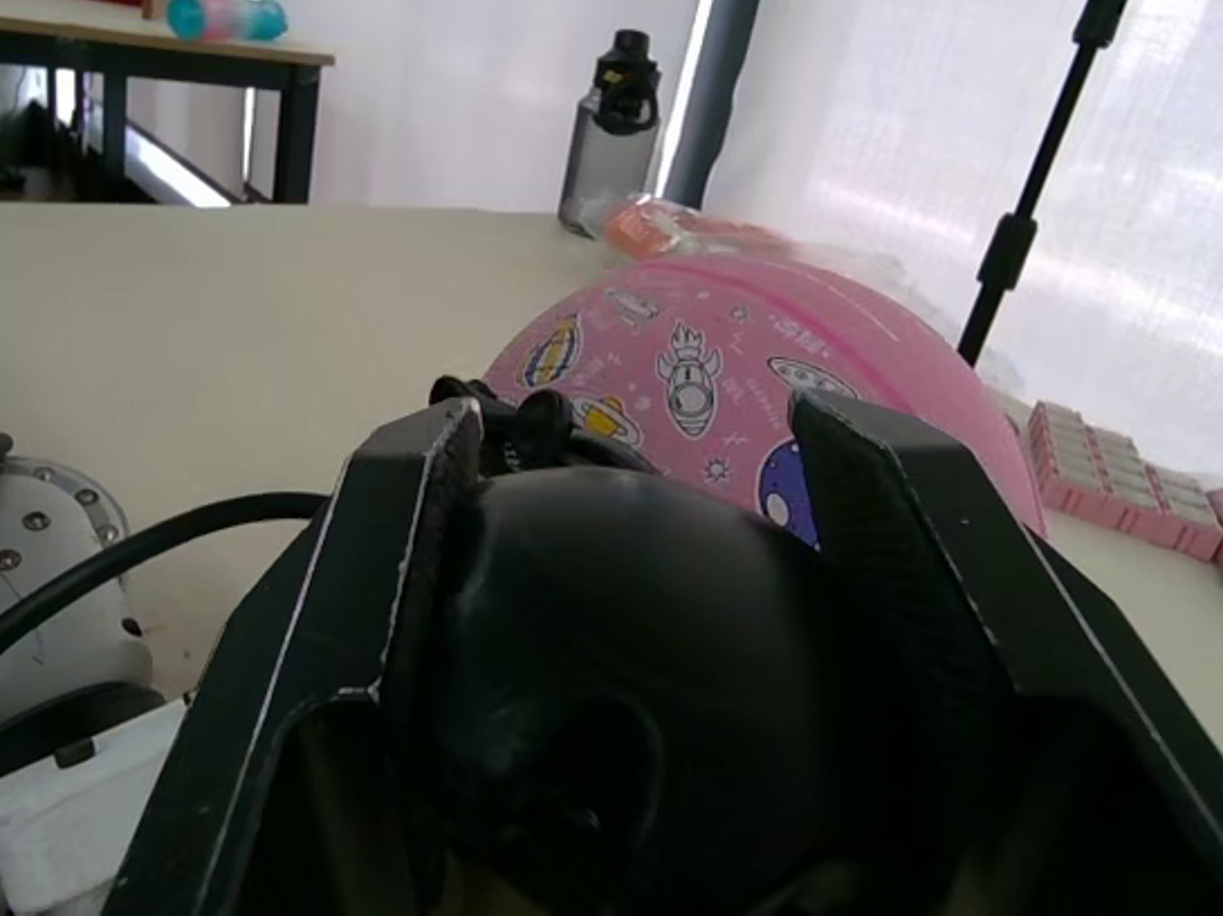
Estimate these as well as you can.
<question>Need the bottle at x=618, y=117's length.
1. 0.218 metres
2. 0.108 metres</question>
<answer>1.</answer>
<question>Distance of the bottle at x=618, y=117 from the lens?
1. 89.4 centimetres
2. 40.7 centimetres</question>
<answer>1.</answer>
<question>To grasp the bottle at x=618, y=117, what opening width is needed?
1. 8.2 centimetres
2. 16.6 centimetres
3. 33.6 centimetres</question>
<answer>1.</answer>
